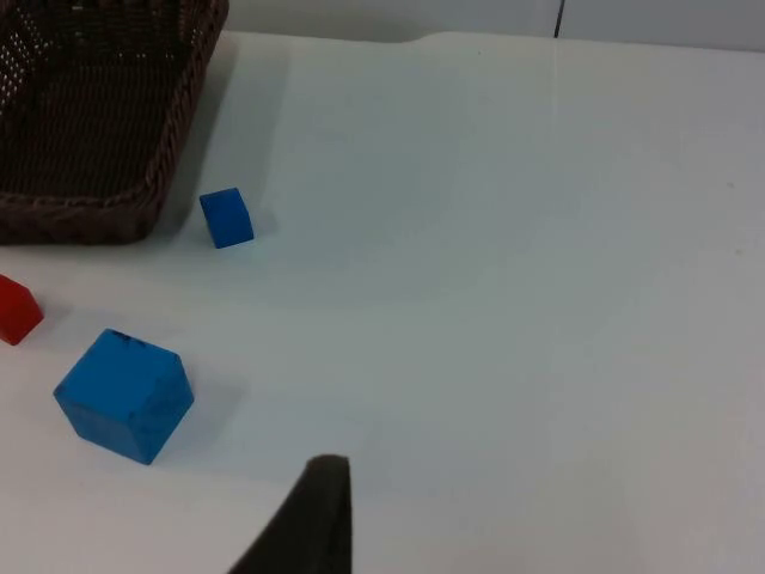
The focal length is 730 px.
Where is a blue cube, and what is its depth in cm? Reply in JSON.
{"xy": [126, 395], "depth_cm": 39.3}
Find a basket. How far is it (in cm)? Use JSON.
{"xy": [102, 77], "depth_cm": 66.1}
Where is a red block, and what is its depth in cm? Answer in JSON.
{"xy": [19, 310], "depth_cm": 46.7}
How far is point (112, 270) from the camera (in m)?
0.517
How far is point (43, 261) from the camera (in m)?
0.522
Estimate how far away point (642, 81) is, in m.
0.670
